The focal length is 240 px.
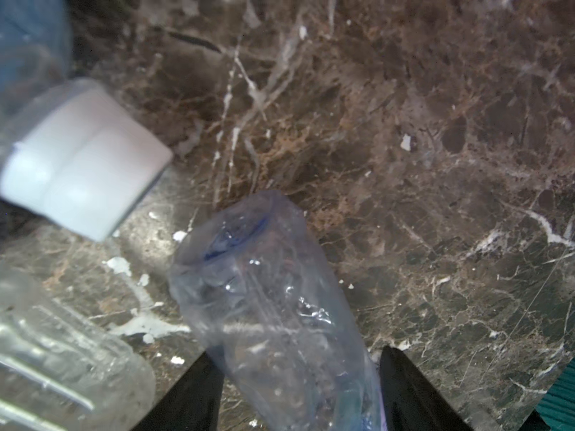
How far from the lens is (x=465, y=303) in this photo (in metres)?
0.170

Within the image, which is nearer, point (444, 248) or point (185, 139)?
point (185, 139)

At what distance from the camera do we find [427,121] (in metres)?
0.118

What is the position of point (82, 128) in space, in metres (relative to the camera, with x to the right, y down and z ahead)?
(-0.042, -0.017, 0.053)

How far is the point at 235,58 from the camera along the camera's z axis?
3.64 inches

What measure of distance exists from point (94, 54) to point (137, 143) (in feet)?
0.162

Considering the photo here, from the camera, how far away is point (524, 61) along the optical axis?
0.119m

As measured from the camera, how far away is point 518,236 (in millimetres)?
161

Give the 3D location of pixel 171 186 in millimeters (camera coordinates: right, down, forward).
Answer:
(-47, -11, 102)

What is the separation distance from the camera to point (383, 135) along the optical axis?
115 millimetres

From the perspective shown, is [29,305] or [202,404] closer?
[202,404]

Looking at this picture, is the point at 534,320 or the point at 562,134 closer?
the point at 562,134

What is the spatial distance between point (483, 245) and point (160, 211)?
193 millimetres

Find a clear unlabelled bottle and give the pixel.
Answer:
(257, 279)

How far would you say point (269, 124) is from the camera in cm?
10.2

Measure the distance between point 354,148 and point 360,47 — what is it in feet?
0.125

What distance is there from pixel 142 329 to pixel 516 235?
0.236 m

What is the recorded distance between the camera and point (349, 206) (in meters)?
0.123
